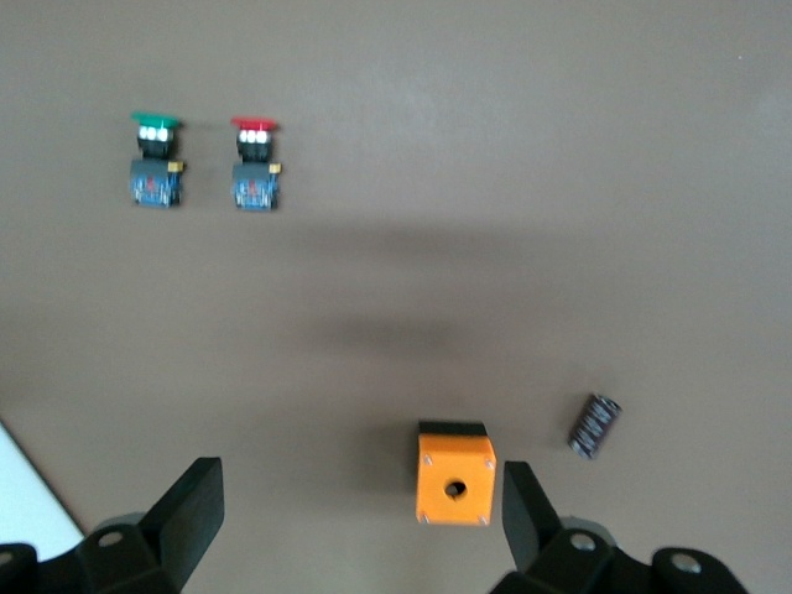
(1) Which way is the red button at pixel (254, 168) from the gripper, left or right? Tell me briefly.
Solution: Left for the red button at pixel (254, 168).
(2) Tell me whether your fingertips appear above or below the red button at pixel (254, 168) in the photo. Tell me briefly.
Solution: In the photo, the fingertips are below the red button at pixel (254, 168).
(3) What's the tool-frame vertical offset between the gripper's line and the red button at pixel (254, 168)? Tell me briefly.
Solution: 143mm up in the wrist view.
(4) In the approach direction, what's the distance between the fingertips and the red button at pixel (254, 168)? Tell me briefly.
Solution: I'd say 272mm.
